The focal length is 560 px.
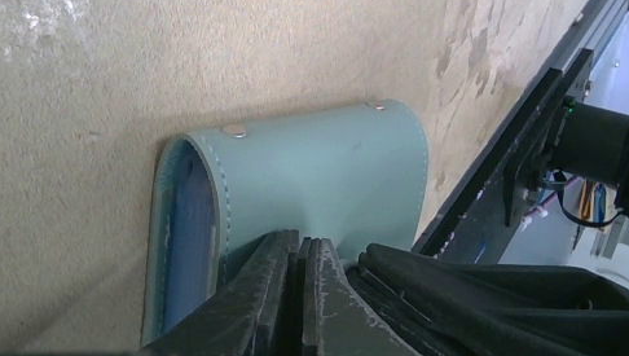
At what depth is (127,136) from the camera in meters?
0.13

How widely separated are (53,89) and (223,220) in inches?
1.82

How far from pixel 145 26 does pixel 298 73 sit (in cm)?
6.1

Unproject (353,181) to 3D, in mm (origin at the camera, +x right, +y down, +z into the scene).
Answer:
(12, 1, 172)

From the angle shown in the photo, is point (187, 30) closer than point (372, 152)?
Yes

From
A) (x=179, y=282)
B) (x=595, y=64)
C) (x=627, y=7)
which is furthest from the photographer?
(x=627, y=7)

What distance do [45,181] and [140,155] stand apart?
0.02 meters

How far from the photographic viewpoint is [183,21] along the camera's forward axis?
13.1 centimetres

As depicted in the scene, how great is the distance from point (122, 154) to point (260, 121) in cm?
4.2

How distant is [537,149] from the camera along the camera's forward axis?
45.3cm

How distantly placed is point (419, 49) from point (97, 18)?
15.8 centimetres

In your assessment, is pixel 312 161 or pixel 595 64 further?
pixel 595 64

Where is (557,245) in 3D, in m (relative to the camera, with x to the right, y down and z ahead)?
(0.325, 0.090, 0.745)

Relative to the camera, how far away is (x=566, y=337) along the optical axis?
0.16 m

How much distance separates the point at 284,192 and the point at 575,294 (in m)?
0.10

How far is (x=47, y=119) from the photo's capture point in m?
0.11

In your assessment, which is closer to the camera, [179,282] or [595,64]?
[179,282]

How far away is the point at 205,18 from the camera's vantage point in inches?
5.37

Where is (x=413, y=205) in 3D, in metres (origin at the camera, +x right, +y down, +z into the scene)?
(0.036, 0.010, 0.206)

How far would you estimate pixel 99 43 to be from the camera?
0.378 feet

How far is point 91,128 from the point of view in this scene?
0.12 metres

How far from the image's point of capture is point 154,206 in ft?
0.47

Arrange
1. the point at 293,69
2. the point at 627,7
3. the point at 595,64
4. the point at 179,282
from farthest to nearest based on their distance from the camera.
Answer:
the point at 627,7 > the point at 595,64 > the point at 293,69 > the point at 179,282
